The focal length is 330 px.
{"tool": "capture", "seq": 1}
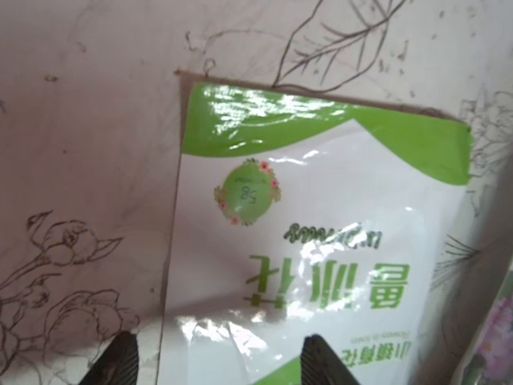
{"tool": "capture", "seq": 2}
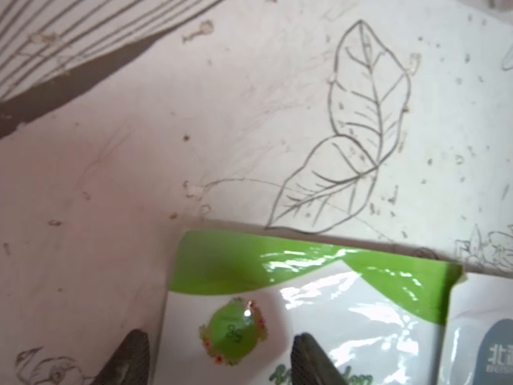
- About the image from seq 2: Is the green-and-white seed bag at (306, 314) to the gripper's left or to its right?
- Right.
